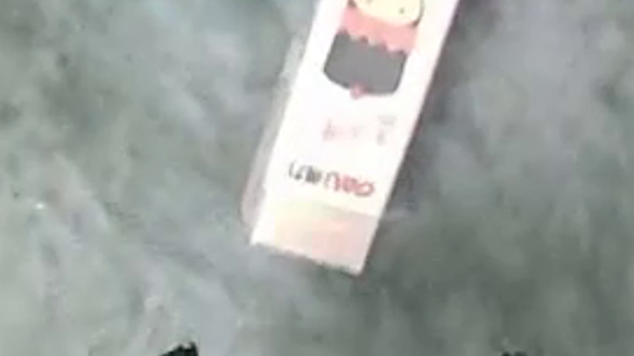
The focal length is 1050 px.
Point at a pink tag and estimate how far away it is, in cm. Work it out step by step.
Position in the image: (355, 87)
Opposite edges: (315, 17), (436, 60)
Span in pixels = sqrt((436 - 315)^2 + (60 - 17)^2) = 128 px
Physical span ≈ 1.6 cm
Distance = focal length * physical span / span in pixels = 1050 * 1.6 / 128 = 13.1 cm
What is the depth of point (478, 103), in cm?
14.5
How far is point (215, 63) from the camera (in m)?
0.14
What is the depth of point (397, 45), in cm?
12.8
